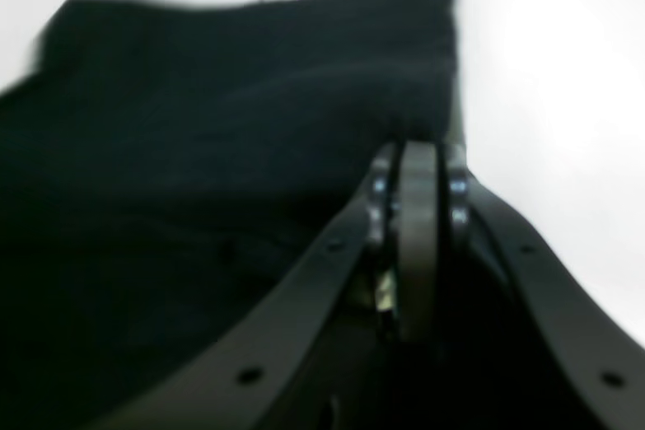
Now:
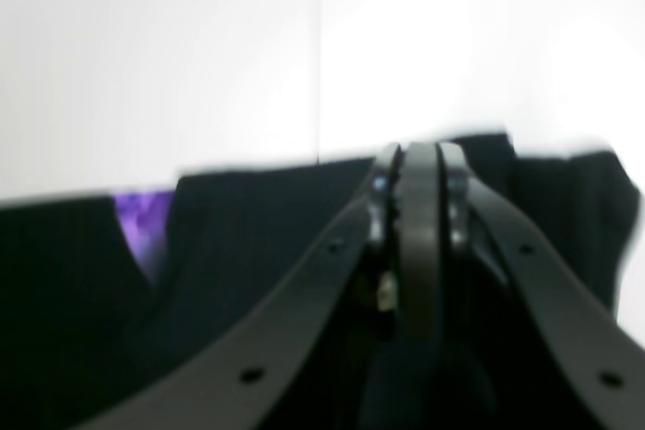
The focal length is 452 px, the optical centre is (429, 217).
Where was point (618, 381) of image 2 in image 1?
on the gripper
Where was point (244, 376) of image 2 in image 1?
on the gripper
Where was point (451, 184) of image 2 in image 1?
on the gripper
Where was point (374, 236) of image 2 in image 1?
on the gripper
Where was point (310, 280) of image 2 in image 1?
on the gripper
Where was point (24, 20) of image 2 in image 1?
out of view
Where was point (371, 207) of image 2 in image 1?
on the gripper
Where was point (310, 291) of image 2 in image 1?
on the gripper
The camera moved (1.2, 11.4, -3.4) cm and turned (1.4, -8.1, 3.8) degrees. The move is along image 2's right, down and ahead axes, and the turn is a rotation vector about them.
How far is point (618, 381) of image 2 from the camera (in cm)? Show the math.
Match in image 1: it moves with the camera, so can't triangulate
Estimated depth ≈ 5.8 cm
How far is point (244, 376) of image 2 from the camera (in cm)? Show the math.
Match in image 1: it moves with the camera, so can't triangulate
Estimated depth ≈ 5.8 cm
